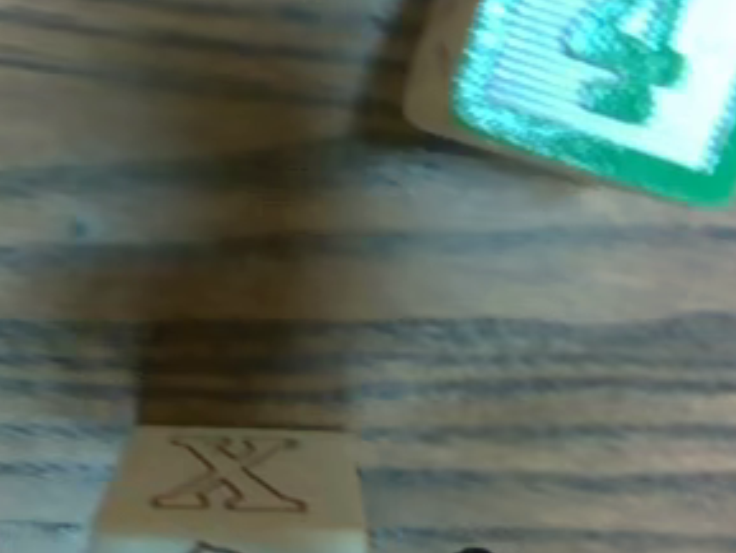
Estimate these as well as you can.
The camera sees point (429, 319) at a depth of 11.6 cm.
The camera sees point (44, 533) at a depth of 11.6 cm.
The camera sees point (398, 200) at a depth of 11.2 cm.
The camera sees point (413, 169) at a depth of 11.1 cm.
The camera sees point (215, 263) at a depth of 11.1 cm.
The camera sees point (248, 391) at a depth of 11.5 cm.
